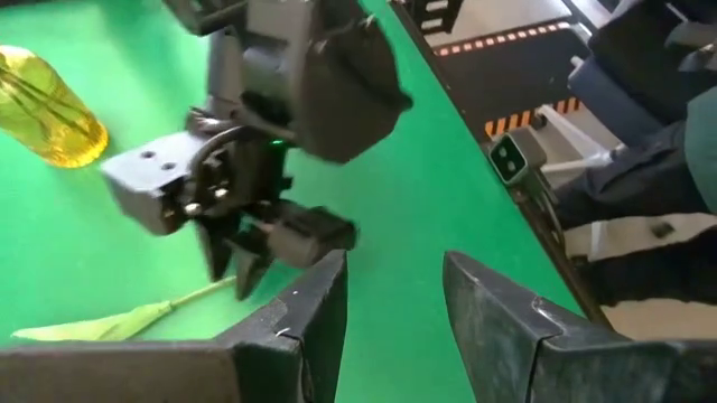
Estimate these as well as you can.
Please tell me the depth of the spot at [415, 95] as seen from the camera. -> 17.7 in
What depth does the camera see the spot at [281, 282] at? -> 13.0 in
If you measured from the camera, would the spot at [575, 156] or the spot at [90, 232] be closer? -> The spot at [90, 232]
